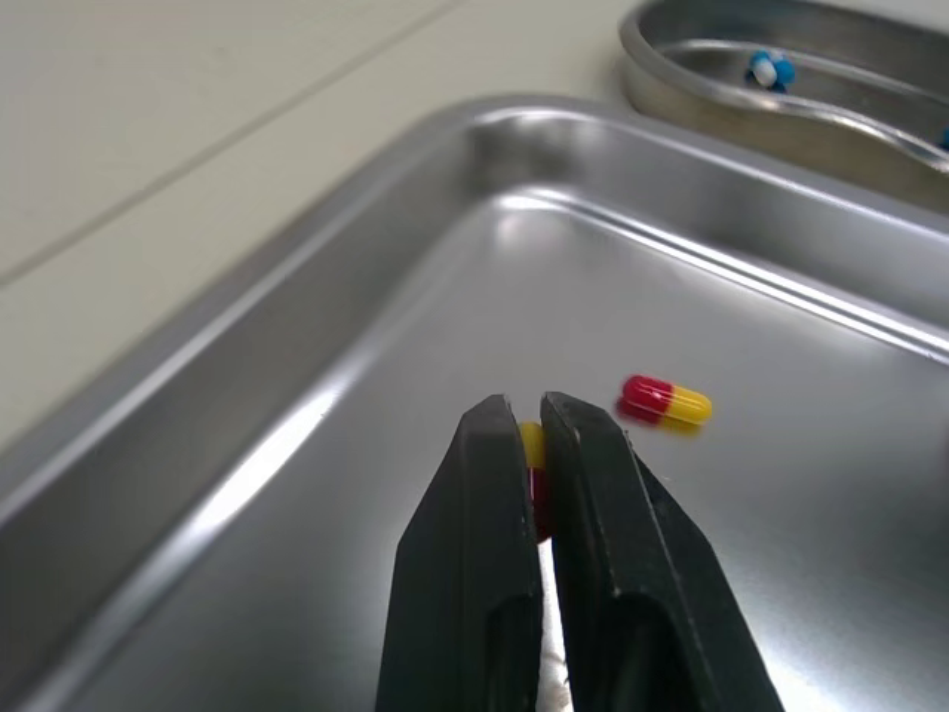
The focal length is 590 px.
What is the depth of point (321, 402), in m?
0.13
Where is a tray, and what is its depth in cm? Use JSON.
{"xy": [202, 519], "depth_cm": 10.8}
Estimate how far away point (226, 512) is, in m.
0.11
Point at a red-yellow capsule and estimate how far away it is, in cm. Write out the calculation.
Position in the image: (663, 399)
Opposite edges: (623, 390), (711, 414)
Span in the image = √((711 − 623)² + (414 − 390)²) = 91 px
Actual span ≈ 2.0 cm
Distance = focal length × actual span / span in the image = 590 × 2.0 / 91 = 13.0 cm
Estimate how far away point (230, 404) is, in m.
0.11
